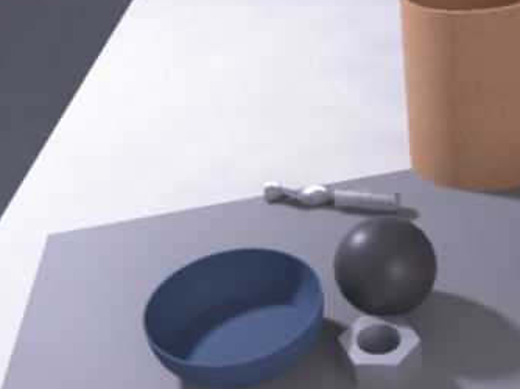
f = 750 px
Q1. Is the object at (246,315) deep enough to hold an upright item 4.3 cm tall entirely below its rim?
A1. No

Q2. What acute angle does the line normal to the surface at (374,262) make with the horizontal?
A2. 42 degrees

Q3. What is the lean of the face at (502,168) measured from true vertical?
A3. 1 degree

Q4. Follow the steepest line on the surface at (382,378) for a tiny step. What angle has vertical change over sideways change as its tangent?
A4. 90 degrees

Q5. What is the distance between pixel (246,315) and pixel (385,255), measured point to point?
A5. 8.2 cm

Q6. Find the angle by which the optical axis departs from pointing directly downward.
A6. 60 degrees

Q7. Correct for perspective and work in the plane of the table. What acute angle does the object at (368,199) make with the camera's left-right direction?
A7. 24 degrees

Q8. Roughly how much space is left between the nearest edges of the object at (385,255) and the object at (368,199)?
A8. 5.8 cm

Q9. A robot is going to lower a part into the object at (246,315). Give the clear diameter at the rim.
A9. 8.5 cm

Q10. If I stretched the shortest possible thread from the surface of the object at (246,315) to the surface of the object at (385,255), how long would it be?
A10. 0.9 cm

